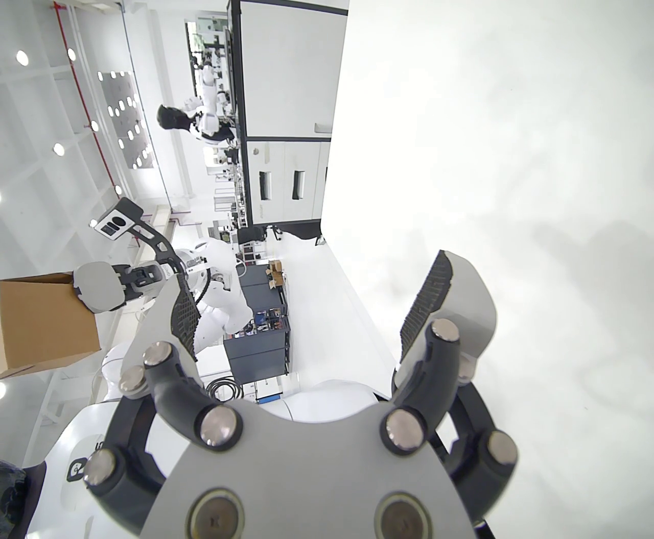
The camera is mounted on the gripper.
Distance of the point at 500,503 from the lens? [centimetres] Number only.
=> 26.4
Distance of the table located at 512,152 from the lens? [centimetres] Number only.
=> 22.6
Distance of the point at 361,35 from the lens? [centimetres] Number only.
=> 43.3
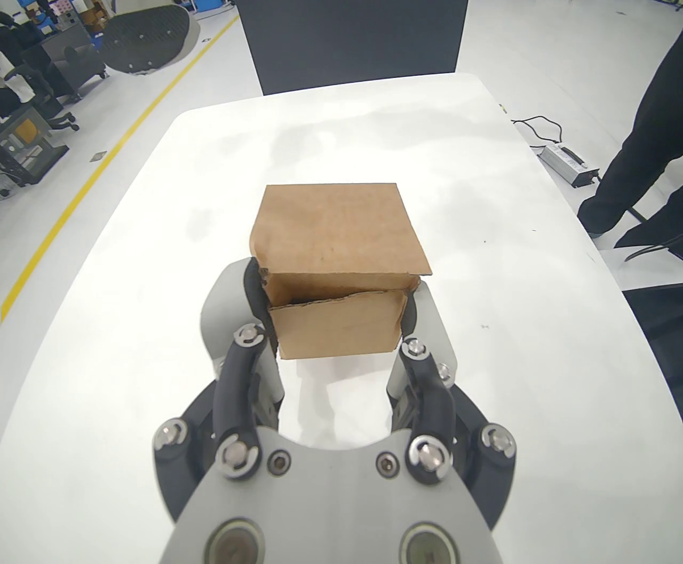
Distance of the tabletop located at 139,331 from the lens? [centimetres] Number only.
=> 25.9
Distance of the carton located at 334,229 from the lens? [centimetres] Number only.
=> 12.4
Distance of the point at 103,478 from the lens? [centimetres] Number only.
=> 19.1
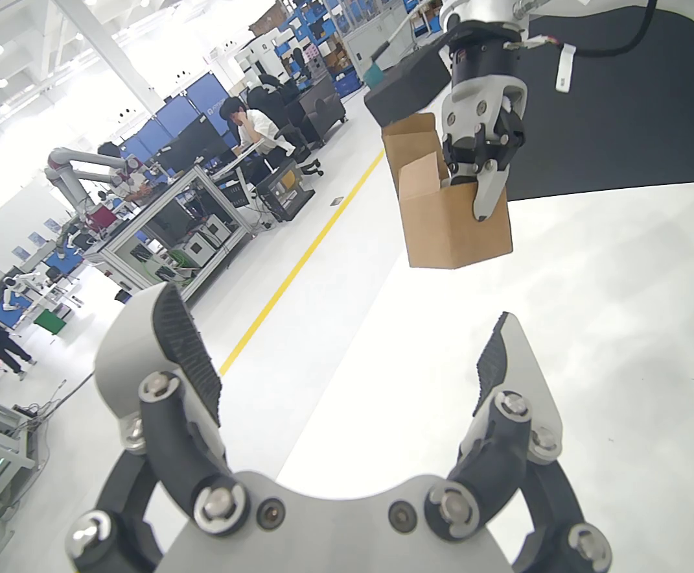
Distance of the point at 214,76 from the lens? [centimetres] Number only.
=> 664.0
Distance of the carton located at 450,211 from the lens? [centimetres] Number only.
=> 32.1
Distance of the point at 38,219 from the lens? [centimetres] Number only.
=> 581.0
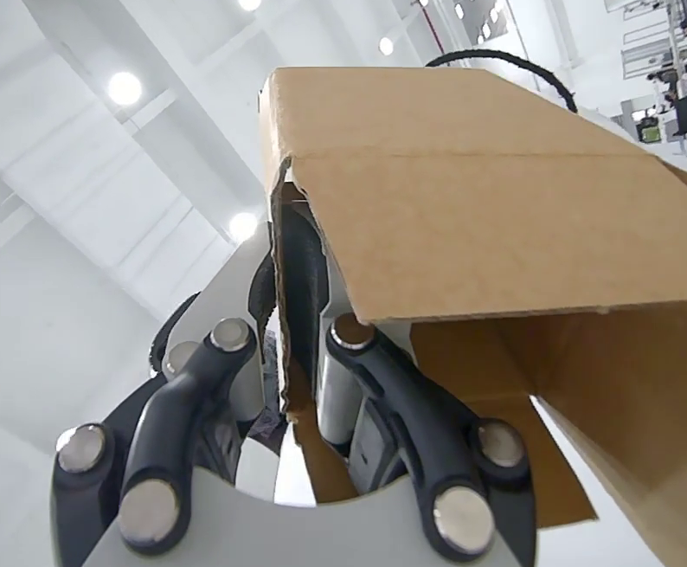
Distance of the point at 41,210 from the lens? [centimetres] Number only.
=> 260.0
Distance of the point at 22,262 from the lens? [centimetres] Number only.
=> 289.3
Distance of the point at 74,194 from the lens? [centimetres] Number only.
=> 273.7
